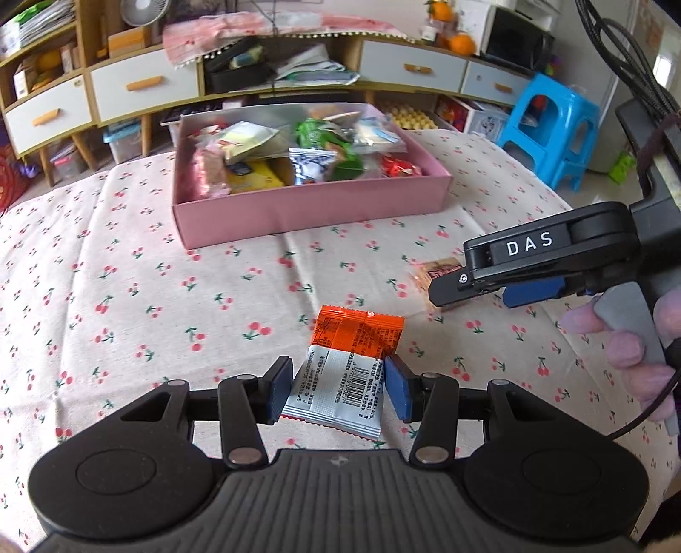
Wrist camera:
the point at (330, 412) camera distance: 5.2 inches
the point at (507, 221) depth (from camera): 12.5 inches
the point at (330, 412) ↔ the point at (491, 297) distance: 7.0 inches
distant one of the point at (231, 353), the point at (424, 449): the point at (231, 353)
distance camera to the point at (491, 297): 9.5 inches
